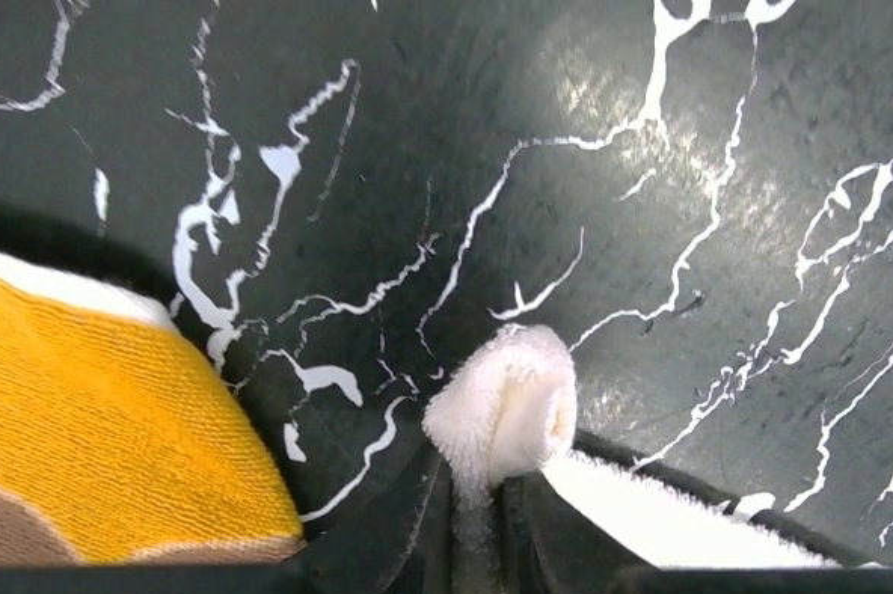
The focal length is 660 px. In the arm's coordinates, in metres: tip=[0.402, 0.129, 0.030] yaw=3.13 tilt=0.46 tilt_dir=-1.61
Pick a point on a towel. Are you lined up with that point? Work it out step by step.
Towel: pixel (500, 422)
Where the gripper would land: (477, 450)
Gap right in the image ≈ 0.005 m
Gap up in the image ≈ 0.015 m
Image right, in the arm's axes = (cos(yaw), sin(yaw)) = (cos(3.13), sin(3.13)) = (-1.000, 0.012)
Image up, in the arm's axes = (-sin(yaw), cos(yaw)) = (-0.012, -1.000)
Move = gap right × image right + gap up × image up = 0.005 × (-1.000, 0.012) + 0.015 × (-0.012, -1.000) = (-0.005, -0.015) m
Goal = tip + move = (0.402, 0.129) + (-0.005, -0.015) = (0.397, 0.114) m
Length of the move = √((-0.005)² + (-0.015)²) = 0.016 m
Lined up (within 0.02 m)? 0.016 < 0.02, so yes
